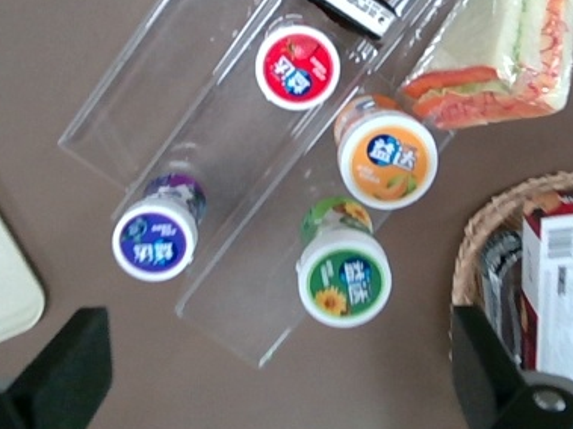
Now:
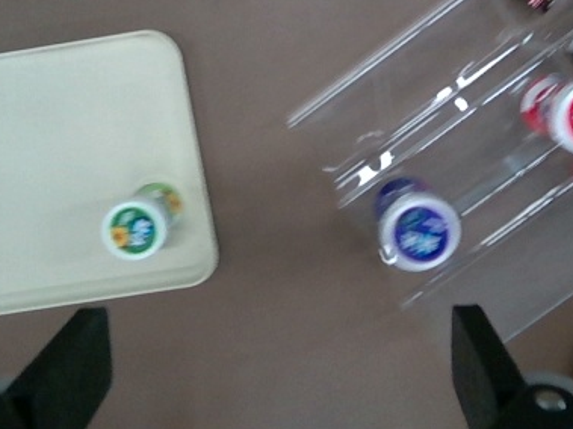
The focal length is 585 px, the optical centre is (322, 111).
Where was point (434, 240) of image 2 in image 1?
[167, 246]
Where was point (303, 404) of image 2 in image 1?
[183, 408]
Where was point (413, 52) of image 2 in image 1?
[172, 30]
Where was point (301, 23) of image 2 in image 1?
[45, 33]
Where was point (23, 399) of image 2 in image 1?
on the gripper
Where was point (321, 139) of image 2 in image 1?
[108, 147]
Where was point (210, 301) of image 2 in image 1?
hidden
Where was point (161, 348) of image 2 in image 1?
hidden
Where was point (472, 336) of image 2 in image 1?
on the gripper
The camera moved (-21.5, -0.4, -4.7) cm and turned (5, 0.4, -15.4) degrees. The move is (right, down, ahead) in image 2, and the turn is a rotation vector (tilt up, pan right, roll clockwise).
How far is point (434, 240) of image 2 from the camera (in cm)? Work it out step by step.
Match in image 1: (167, 246)
Lens distortion: small
Without the rotation = (167, 246) rotated by (-5, -0.4, 15.4) degrees = (121, 253)
Parallax in x = 121 - 434 = -313 px
Pixels from centre = 121 - 322 = -201 px
Depth = (focal length × move right - pixels from centre × move ahead) / parallax = (585 × (-21.5) - (-201) × (-4.7)) / (-313) = (-12577.5 - 944.7) / (-313) = -13522.2 / (-313) = 43.2 cm
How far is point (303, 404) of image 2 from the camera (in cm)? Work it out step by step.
Match in image 1: (183, 408)
Lens distortion: small
Without the rotation = (183, 408) rotated by (-5, -0.4, 15.4) degrees = (87, 424)
Parallax in x = 87 - 303 = -216 px
Pixels from centre = 87 - 322 = -235 px
Depth = (focal length × move right - pixels from centre × move ahead) / parallax = (585 × (-21.5) - (-235) × (-4.7)) / (-216) = (-12577.5 - 1104.5) / (-216) = -13682 / (-216) = 63.3 cm
